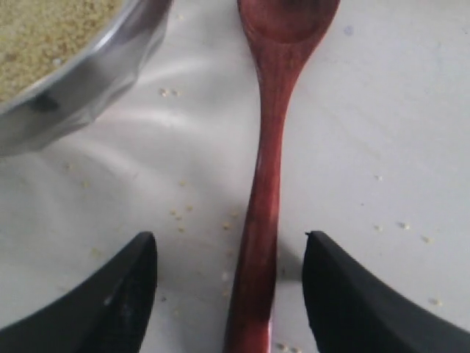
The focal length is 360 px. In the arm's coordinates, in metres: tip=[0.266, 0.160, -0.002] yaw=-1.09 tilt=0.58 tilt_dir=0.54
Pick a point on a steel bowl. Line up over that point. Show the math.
Steel bowl: pixel (66, 99)
Going straight down, the gripper lands at: (232, 256)
Gap right in the picture ≈ -0.037 m
Gap up in the picture ≈ 0.036 m
Picture right, in the arm's axes = (cos(yaw), sin(yaw)) = (cos(-1.09), sin(-1.09)) = (0.462, -0.887)
Picture up, in the arm's axes = (-sin(yaw), cos(yaw)) = (0.887, 0.462)
Move = gap right × picture right + gap up × picture up = -0.037 × (0.462, -0.887) + 0.036 × (0.887, 0.462) = (0.015, 0.049) m
New position = tip + move = (0.266, 0.160) + (0.015, 0.049) = (0.281, 0.209) m
Length of the move = √(0.015² + 0.049²) = 0.051 m
Lined up before moving (within 0.02 m)? 0.051 ≥ 0.02, so no
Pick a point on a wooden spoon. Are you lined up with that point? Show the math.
Wooden spoon: pixel (284, 29)
Going straight down, the gripper lands at: (232, 256)
Gap right in the picture ≈ 0.021 m
Gap up in the picture ≈ 0.090 m
Picture right, in the arm's axes = (cos(yaw), sin(yaw)) = (cos(-1.09), sin(-1.09)) = (0.462, -0.887)
Picture up, in the arm's axes = (-sin(yaw), cos(yaw)) = (0.887, 0.462)
Move = gap right × picture right + gap up × picture up = 0.021 × (0.462, -0.887) + 0.090 × (0.887, 0.462) = (0.090, 0.023) m
New position = tip + move = (0.266, 0.160) + (0.090, 0.023) = (0.356, 0.183) m
Length of the move = √(0.090² + 0.023²) = 0.093 m
Lined up (within 0.02 m)? 0.093 ≥ 0.02, so no
